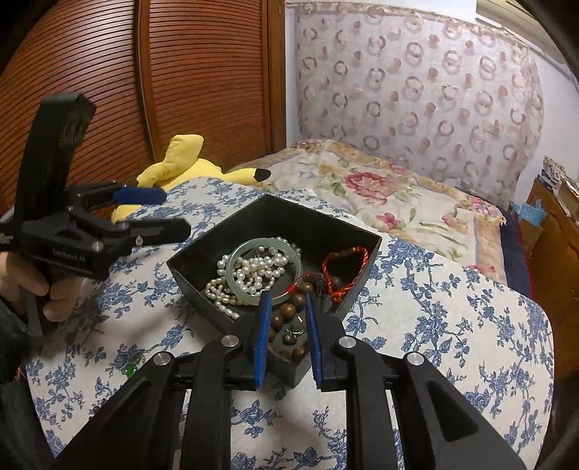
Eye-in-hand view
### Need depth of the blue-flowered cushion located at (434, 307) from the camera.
Around 18.0 centimetres.

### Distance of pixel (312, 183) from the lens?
96.7 centimetres, roughly.

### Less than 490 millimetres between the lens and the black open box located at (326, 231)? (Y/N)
Y.

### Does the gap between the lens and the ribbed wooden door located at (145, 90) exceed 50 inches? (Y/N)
N.

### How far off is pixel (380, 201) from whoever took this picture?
Looks like 86.8 centimetres.

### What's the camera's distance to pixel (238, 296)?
Close to 19.0 centimetres.

